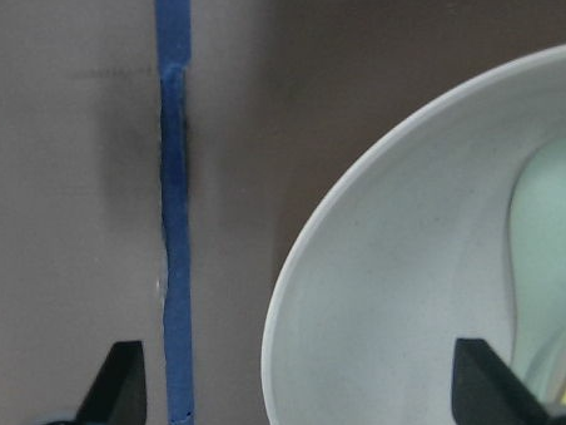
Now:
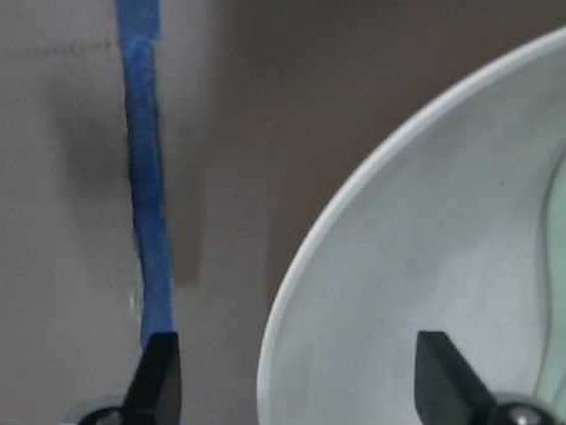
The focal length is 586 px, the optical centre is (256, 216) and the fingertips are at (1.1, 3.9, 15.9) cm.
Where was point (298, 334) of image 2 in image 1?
[297, 318]
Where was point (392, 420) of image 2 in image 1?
[380, 402]
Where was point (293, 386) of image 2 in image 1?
[293, 364]
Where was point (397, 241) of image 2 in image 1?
[383, 239]
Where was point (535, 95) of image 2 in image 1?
[497, 117]
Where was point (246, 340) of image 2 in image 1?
[253, 323]
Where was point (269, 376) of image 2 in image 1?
[271, 356]
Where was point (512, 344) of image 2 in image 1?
[485, 333]
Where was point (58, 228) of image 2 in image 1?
[99, 219]
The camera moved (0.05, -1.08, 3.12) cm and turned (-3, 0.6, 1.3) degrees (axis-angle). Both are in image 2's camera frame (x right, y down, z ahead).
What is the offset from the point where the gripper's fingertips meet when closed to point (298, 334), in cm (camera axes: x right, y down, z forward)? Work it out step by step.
Same point in image 1: (297, 318)
Lens distortion: small
Without the rotation = (297, 318) rotated by (3, -0.6, -1.3) degrees = (292, 286)
Disparity in y = 286 - 334 = -48 px
Pixels from centre = 286 - 216 = 70 px
Depth = (focal length * move down - pixels from centre * move ahead) / disparity = (586 * (-1.08) - 70 * 3.12) / (-48) = (-632.88 - 218.4) / (-48) = -851.28 / (-48) = 17.7 cm
Right of the camera = (x - centre x) * depth / focal length = (298 - 256) * 17.7 / 586 = 1.3 cm
Down from the camera = (y - centre y) * depth / focal length = (334 - 216) * 17.7 / 586 = 3.6 cm
From the fingertips = (right, down, depth) - fingertips = (1.3, 3.6, 17.7) - (1.1, 3.9, 15.9) = (0.2, -0.3, 1.8) cm
Between the fingers? no
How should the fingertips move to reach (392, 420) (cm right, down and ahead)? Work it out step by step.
Same point in image 1: (380, 402)
Lens distortion: small
Without the rotation = (380, 402) rotated by (3, -0.6, -1.3) degrees = (376, 366)
Disparity in y = 366 - 420 = -54 px
Pixels from centre = 366 - 216 = 150 px
Depth = (focal length * move down - pixels from centre * move ahead) / disparity = (586 * (-1.08) - 150 * 3.12) / (-54) = (-632.88 - 468) / (-54) = -1100.88 / (-54) = 20.4 cm
Right of the camera = (x - centre x) * depth / focal length = (392 - 256) * 20.4 / 586 = 4.7 cm
Down from the camera = (y - centre y) * depth / focal length = (420 - 216) * 20.4 / 586 = 7.1 cm
From the fingertips = (right, down, depth) - fingertips = (4.7, 7.1, 20.4) - (1.1, 3.9, 15.9) = (3.6, 3.2, 4.5) cm
Between the fingers? no
